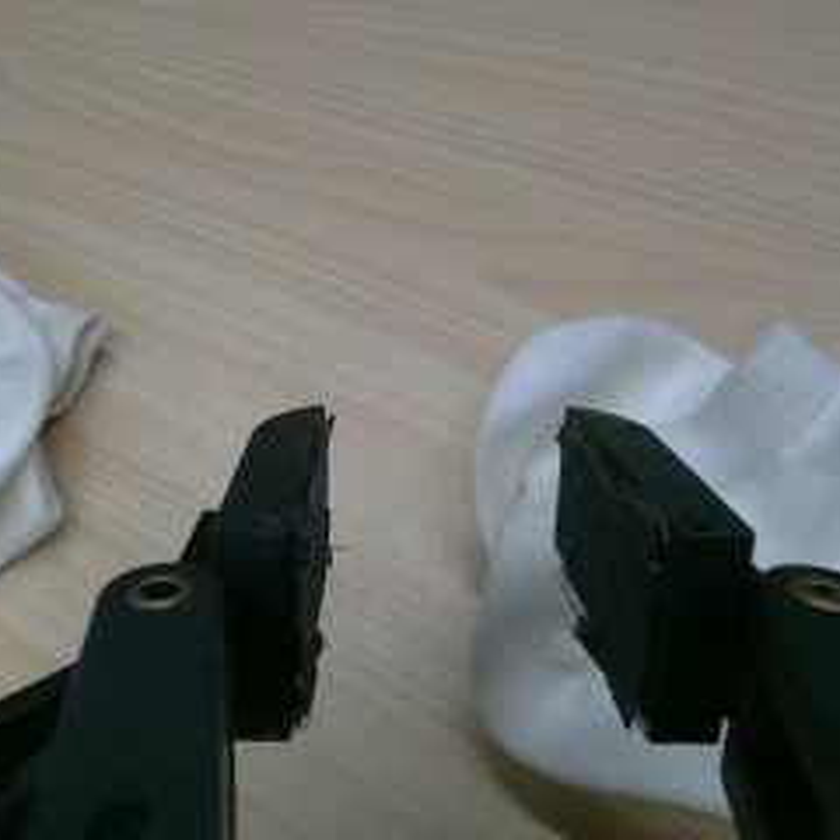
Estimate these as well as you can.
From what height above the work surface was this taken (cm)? The camera is at 14.2 cm.
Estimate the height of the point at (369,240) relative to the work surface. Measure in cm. Its height is 0.0 cm.
